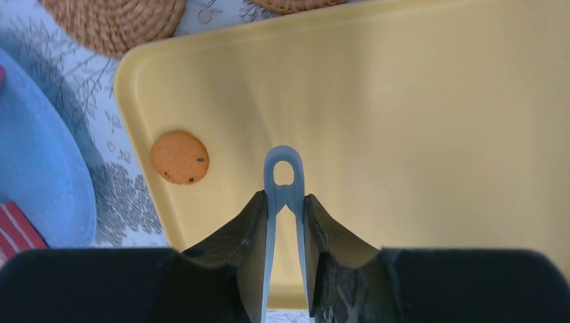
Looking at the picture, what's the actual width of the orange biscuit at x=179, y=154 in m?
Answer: That'd be about 0.042 m.
